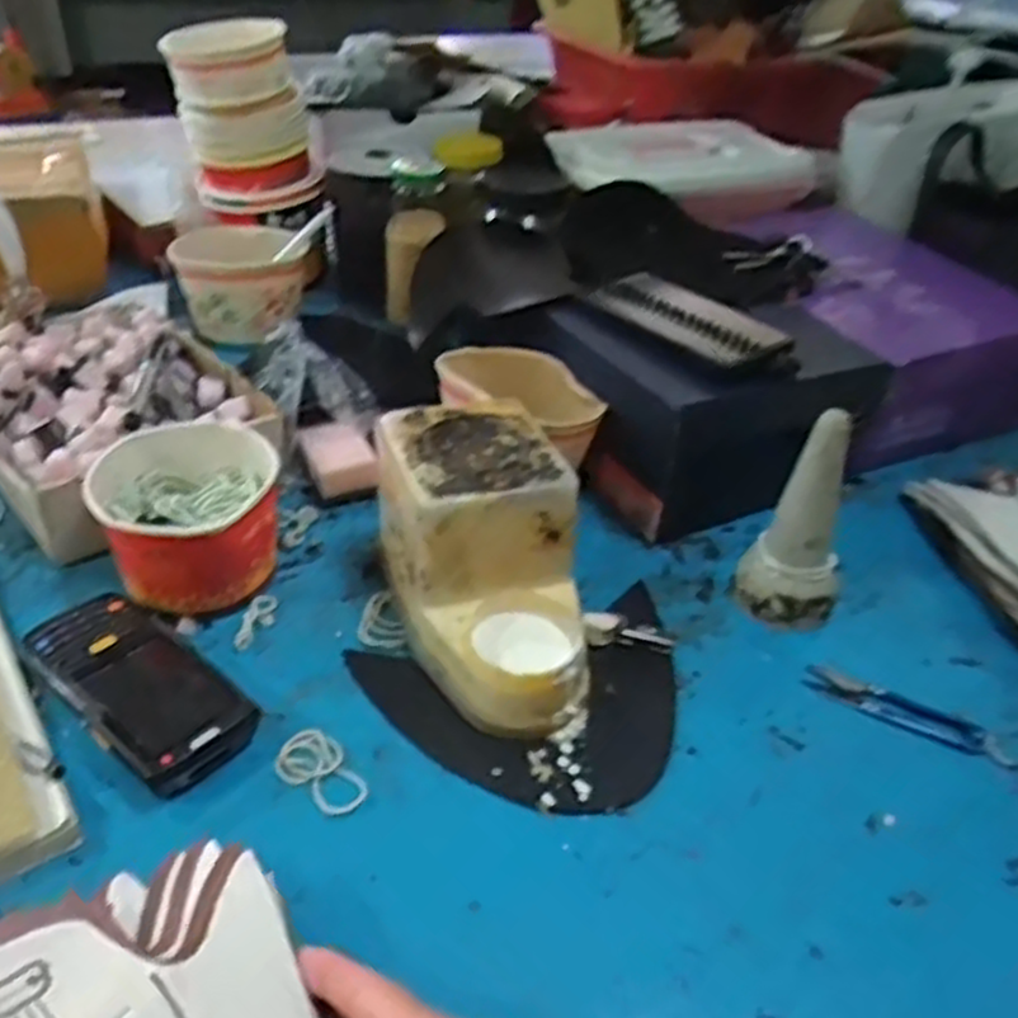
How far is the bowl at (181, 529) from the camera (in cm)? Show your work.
Edge pixels: (82, 497), (278, 497)
True size ≈ 12.7 cm
Size in the image = 278 − 82 = 196 px
Focal length ≈ 910 px
Distance from the camera = focal length × true size / size in the image = 910 × 12.7 / 196 = 59.0 cm
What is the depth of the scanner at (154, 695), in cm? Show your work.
Edge pixels: (65, 611), (221, 765)
True size ≈ 12.2 cm
Size in the image = √((221 − 65)² + (765 − 611)²) = 219 px
Distance from the camera = focal length × true size / size in the image = 910 × 12.2 / 219 = 50.7 cm
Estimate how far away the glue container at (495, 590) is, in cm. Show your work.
Edge pixels: (477, 405), (495, 735)
True size ≈ 20.2 cm
Size in the image = √((495 − 477)² + (735 − 405)²) = 330 px
Distance from the camera = focal length × true size / size in the image = 910 × 20.2 / 330 = 55.7 cm
